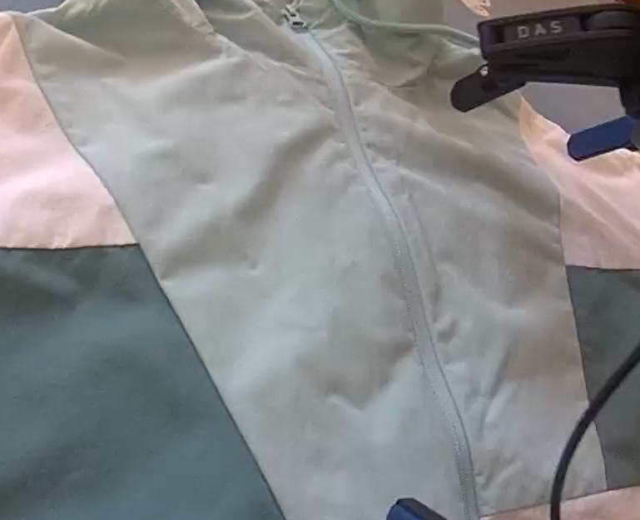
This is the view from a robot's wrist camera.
**If I drew a straight line from the spot at pixel (364,131) to the spot at pixel (339,292), how long would it be, in metres?**
0.107 m

**If I drew a straight line from the spot at pixel (79,228) to the spot at pixel (197,125), how long would it be, in metres?**
0.081 m

**If I drew a straight line from the spot at pixel (285,379) to the spot at pixel (578,25), how long would it be, in metres?**
0.209 m

**The spot at pixel (549,35) or the spot at pixel (285,379), farther from camera?**
The spot at pixel (549,35)

**Looking at this photo, is the spot at pixel (197,125) or the spot at pixel (79,228) farther from where the picture was taken?**
The spot at pixel (197,125)

**How far into the scene is the spot at pixel (578,25), counting from the camera, in metres?**
0.259 m

